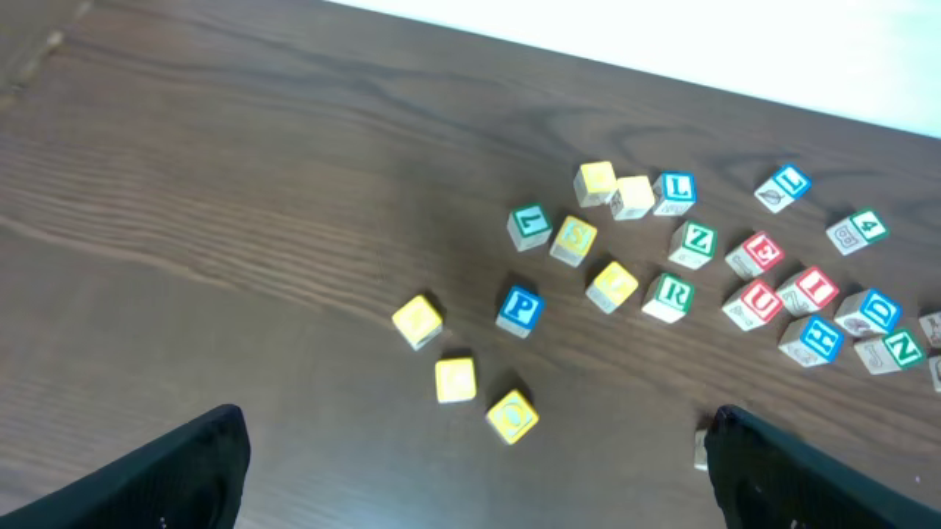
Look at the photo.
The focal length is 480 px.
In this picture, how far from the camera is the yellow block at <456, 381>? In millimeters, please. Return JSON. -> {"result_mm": 377}
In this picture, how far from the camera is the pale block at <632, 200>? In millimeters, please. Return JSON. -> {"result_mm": 443}
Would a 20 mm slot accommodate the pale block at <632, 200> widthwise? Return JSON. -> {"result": false}
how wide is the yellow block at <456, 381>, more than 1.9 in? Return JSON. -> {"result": false}
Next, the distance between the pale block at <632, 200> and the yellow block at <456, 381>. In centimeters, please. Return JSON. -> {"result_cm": 23.1}
